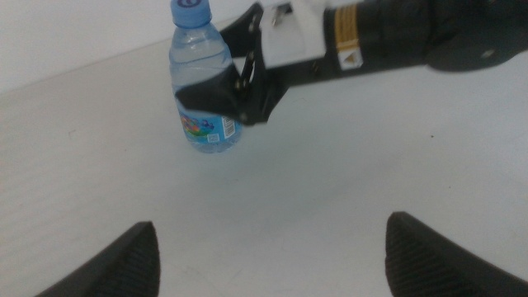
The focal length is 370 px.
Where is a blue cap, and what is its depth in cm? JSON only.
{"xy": [195, 12], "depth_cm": 29.8}
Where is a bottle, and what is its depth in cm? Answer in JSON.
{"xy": [199, 54], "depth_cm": 31.9}
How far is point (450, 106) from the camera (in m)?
0.46
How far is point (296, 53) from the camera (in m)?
0.28
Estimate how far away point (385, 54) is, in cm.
25.7
